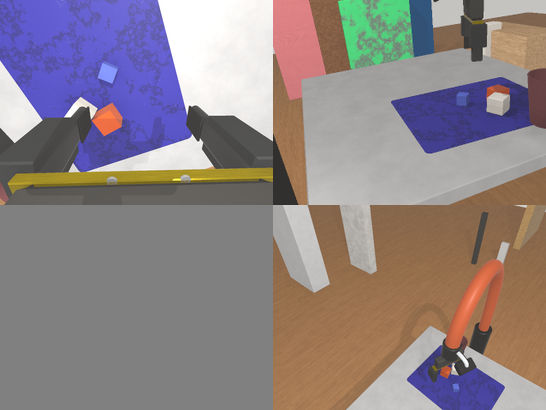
(1) What depth does the camera see the point at [208, 24] at? Reply in plain English.
Solution: Somewhere near 0.216 m.
(2) Out of the point at [204, 64] and the point at [80, 4], which is closer in? Reply in plain English.
Solution: Looks like the point at [80, 4].
(3) What distance separates the cube at [108, 72] from the camera? Reply in plain English.
Solution: Close to 0.211 m.
(4) distance camera the point at [215, 30]
Reply in plain English.
Solution: 0.219 m or so.
(5) How far is the point at [80, 4] located from the cube at [108, 72]? Reply in plain English.
Solution: Just about 0.101 m.
(6) What's the as-the-crow-flies distance from the point at [208, 24] to the point at [92, 16]? Reply in plain English.
Solution: Looks like 0.178 m.
(7) What distance is the point at [231, 80] from the camera at? Reply in plain English.
Solution: Somewhere near 0.250 m.
(8) Between the point at [231, 80] and the point at [215, 30], what's the distance? Reply in plain English.
Solution: Roughly 0.093 m.
